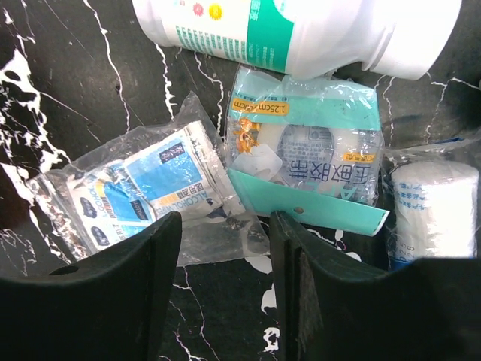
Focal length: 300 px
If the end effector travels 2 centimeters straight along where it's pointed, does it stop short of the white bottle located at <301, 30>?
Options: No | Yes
No
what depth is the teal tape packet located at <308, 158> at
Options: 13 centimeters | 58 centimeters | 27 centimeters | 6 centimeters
13 centimeters
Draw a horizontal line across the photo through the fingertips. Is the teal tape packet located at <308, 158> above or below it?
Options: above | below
above
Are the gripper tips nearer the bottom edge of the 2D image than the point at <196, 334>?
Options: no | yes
no
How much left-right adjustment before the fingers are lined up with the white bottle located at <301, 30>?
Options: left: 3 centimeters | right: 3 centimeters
right: 3 centimeters
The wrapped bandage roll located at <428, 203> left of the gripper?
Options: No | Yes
No
